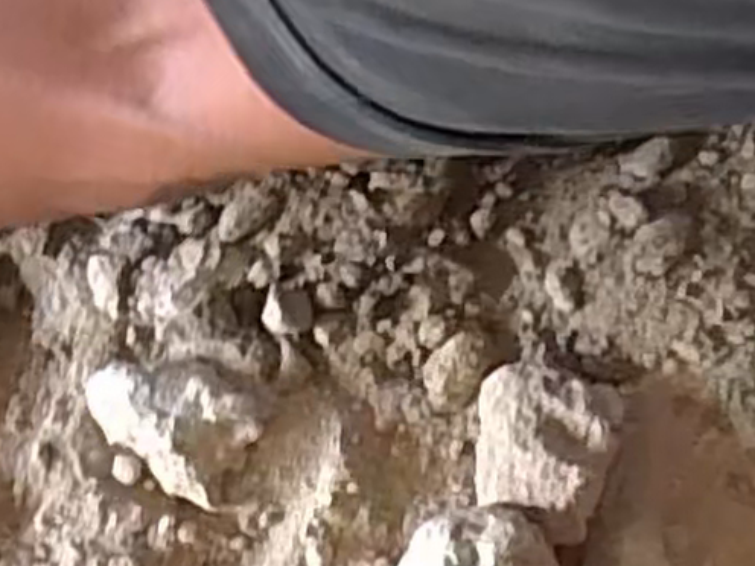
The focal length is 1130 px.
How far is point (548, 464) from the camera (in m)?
0.464
